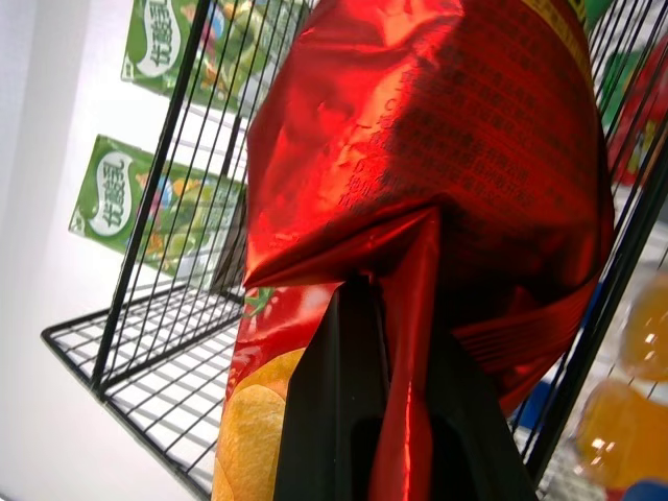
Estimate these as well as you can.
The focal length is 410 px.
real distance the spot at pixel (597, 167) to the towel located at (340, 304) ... Not in view.
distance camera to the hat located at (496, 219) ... Not in view.
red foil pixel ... (438, 137)
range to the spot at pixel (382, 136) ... 0.07 meters.
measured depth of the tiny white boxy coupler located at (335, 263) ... Not in frame.
